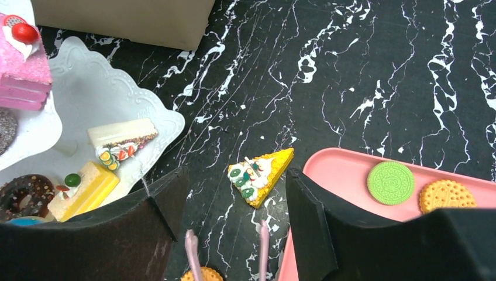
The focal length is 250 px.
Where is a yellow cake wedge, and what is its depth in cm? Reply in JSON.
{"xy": [254, 175], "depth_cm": 25.2}
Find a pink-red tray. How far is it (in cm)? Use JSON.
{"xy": [338, 167], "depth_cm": 27.8}
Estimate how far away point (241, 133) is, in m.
0.311
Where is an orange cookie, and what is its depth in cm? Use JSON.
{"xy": [445, 194], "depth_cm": 24.5}
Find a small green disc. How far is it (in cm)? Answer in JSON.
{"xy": [389, 181], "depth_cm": 25.5}
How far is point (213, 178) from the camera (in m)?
0.295
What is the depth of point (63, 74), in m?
0.363
